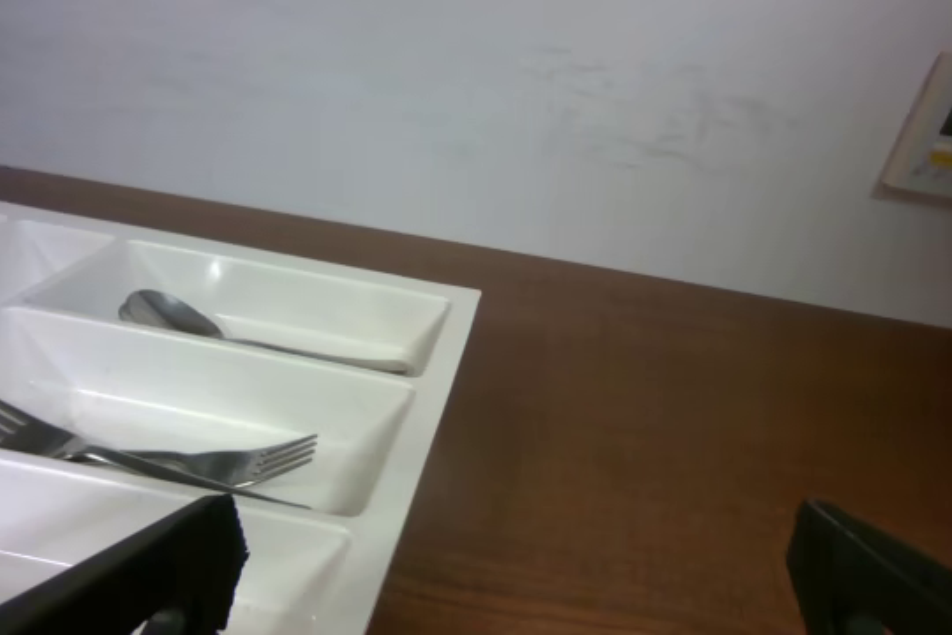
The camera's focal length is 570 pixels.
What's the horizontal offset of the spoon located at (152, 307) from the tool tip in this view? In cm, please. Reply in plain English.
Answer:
The sideways correction needed to align the end effector with the spoon located at (152, 307) is 25.5 centimeters left.
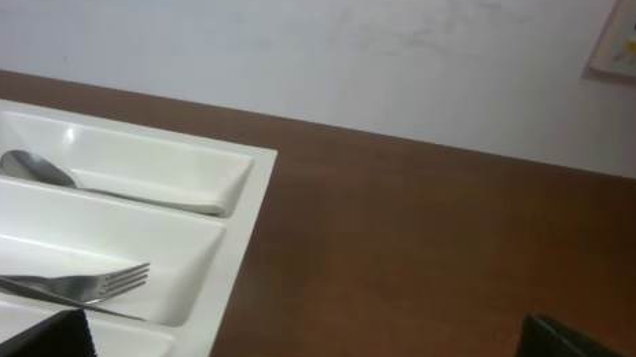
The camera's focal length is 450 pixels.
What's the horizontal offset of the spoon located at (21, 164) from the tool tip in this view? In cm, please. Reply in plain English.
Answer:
The sideways correction needed to align the end effector with the spoon located at (21, 164) is 25.5 centimeters left.
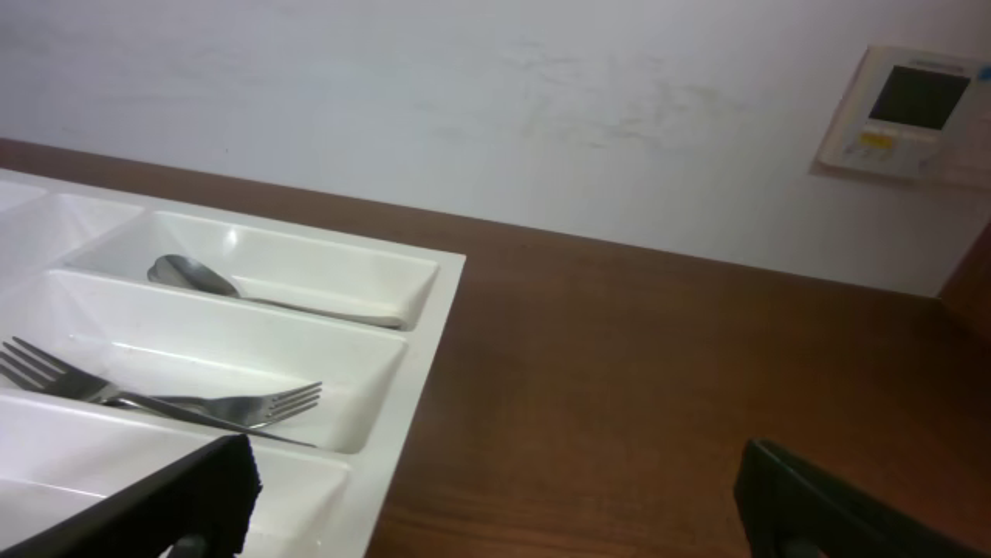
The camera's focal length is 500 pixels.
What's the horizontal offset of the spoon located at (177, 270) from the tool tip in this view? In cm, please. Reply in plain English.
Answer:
The sideways correction needed to align the end effector with the spoon located at (177, 270) is 25.5 centimeters left.
